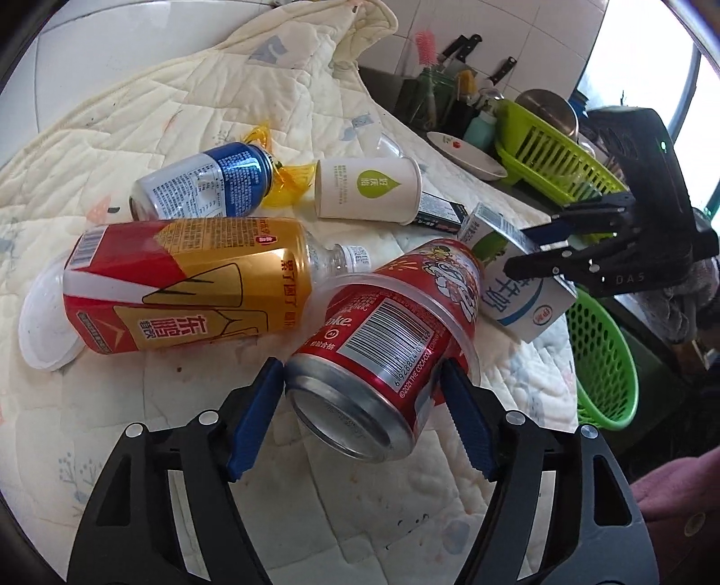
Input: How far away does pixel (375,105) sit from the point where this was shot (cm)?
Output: I'd estimate 39.8cm.
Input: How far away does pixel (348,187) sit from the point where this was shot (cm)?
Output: I'd estimate 21.3cm.
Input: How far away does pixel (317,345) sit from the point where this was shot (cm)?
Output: I'd estimate 9.6cm.
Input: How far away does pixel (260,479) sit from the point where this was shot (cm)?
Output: I'd estimate 10.9cm.
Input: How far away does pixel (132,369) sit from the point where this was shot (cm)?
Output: I'd estimate 11.9cm.
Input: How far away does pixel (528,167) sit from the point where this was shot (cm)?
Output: I'd estimate 48.3cm.
